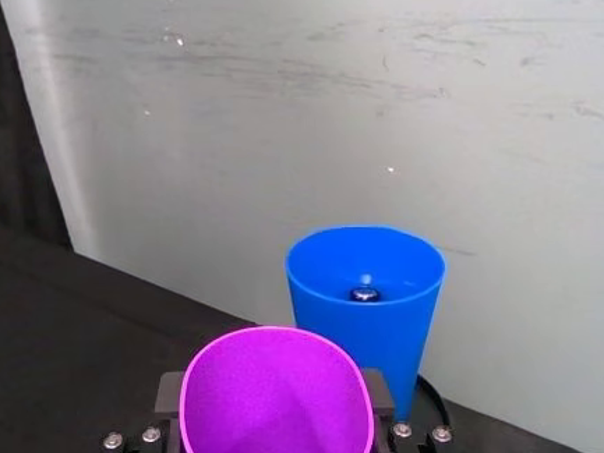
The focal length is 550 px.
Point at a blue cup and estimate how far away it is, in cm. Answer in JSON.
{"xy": [336, 265], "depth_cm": 24.9}
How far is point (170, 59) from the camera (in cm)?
80.4
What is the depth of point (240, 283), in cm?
91.0
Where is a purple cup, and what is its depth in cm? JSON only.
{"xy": [275, 397], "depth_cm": 16.8}
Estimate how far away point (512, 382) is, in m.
0.684
